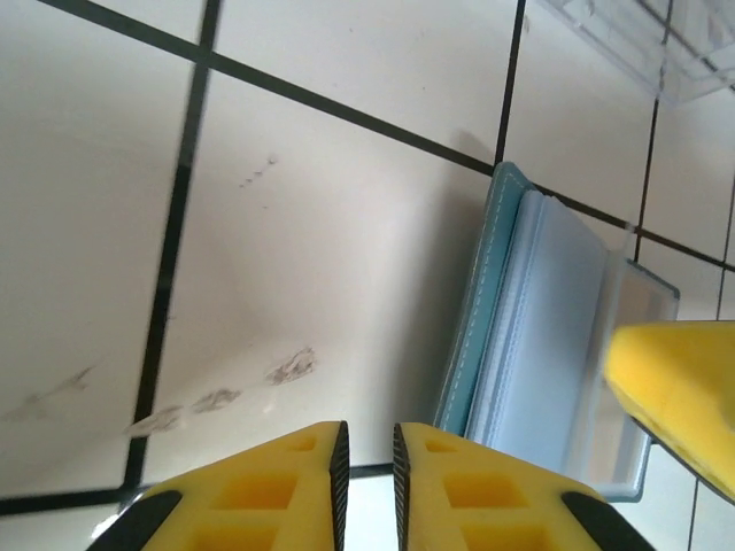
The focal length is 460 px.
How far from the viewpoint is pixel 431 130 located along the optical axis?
0.460ft

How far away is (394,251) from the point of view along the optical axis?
0.135m

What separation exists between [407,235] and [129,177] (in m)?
0.076

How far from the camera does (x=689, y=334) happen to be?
127 millimetres

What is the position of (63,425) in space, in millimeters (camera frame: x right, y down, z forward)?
(-62, 30, 93)

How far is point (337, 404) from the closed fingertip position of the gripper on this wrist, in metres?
0.035

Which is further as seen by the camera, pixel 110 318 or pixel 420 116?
pixel 420 116

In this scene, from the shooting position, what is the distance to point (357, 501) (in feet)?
0.436

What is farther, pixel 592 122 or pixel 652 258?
pixel 652 258

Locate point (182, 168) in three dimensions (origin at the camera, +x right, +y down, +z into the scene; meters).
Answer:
(-0.041, -0.025, 0.102)

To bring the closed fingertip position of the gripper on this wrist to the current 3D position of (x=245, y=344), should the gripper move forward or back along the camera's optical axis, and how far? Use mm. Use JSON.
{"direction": "forward", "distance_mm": 19}

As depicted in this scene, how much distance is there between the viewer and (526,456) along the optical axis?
0.483ft

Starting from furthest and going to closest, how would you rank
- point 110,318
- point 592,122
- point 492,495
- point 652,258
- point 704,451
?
point 652,258 → point 592,122 → point 704,451 → point 110,318 → point 492,495

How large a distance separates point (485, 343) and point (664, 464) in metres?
0.179

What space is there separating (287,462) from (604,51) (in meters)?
0.202

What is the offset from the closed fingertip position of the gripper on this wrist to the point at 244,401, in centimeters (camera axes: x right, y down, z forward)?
(-3.2, -0.4, 1.9)

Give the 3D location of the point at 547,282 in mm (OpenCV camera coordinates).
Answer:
(60, 2, 149)

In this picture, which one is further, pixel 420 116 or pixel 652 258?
pixel 652 258

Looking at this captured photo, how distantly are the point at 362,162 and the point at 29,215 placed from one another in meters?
0.079

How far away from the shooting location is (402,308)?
13.8 centimetres

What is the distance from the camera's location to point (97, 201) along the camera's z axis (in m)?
0.094

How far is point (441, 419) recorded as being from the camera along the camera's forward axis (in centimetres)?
12.5

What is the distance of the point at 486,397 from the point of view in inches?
5.17

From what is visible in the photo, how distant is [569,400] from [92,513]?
5.76 inches

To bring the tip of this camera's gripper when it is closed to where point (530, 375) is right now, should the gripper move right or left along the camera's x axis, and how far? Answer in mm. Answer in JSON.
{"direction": "right", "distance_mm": 52}

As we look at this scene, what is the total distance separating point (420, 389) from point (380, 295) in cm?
3.4

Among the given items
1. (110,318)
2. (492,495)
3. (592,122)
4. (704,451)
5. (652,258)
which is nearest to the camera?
(492,495)
